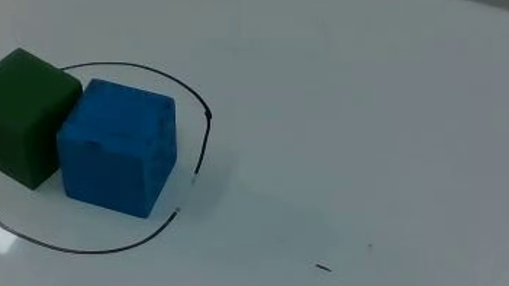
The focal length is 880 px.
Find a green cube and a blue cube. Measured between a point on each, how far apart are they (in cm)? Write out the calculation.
Green cube: pixel (18, 105), depth ≈ 48.0 cm
Blue cube: pixel (118, 138), depth ≈ 45.8 cm
Offset in the image plane ≈ 5.9 cm
Depth offset = 48.0 − 45.8 = 2.2 cm
Straight-line distance = √(offset in the image plane² + depth offset²) = √(5.9² + 2.2²) = 6.3 cm
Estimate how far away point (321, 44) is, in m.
0.59
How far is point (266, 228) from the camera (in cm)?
48.6
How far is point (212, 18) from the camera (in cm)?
60.9
